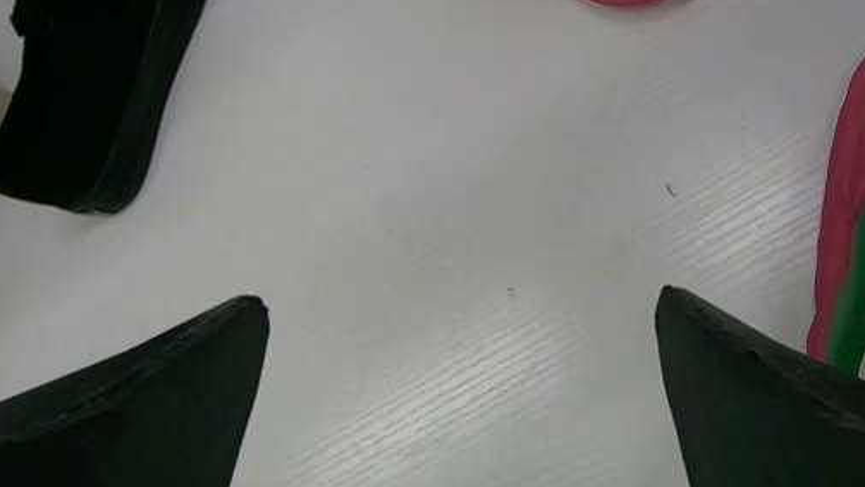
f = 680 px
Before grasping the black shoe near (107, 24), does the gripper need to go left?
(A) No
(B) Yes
(B)
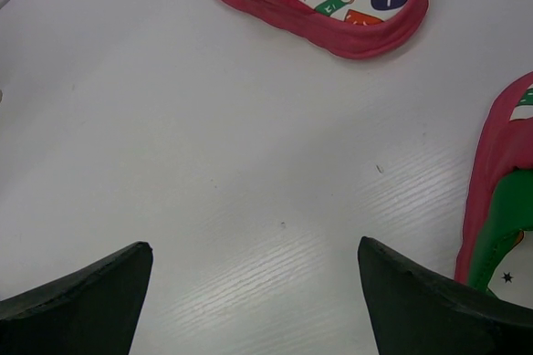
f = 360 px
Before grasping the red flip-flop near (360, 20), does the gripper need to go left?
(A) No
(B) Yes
(A)
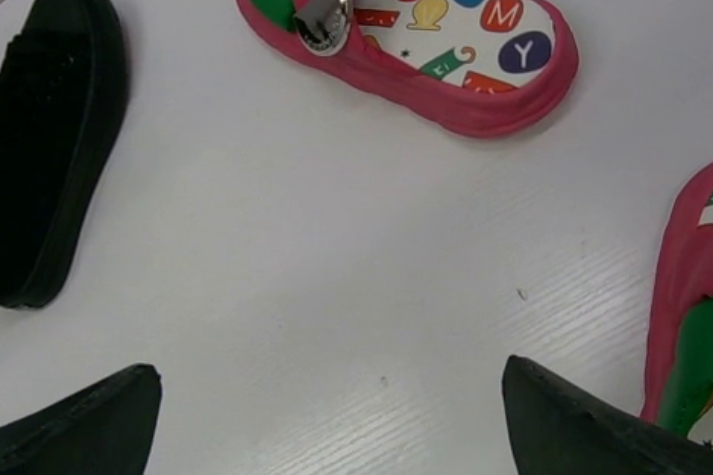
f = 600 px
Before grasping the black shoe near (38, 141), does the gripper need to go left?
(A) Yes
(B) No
(A)
